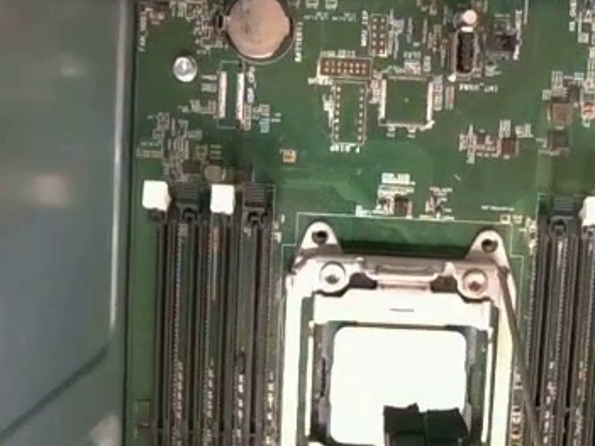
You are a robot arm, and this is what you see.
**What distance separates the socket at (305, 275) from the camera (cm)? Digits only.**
22.7

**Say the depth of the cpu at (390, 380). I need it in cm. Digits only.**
22.3

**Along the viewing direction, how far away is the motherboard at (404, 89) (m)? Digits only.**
0.219

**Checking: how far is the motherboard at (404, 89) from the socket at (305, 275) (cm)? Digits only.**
7.0

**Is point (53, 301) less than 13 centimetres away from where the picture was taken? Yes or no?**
no

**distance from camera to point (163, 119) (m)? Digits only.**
0.229

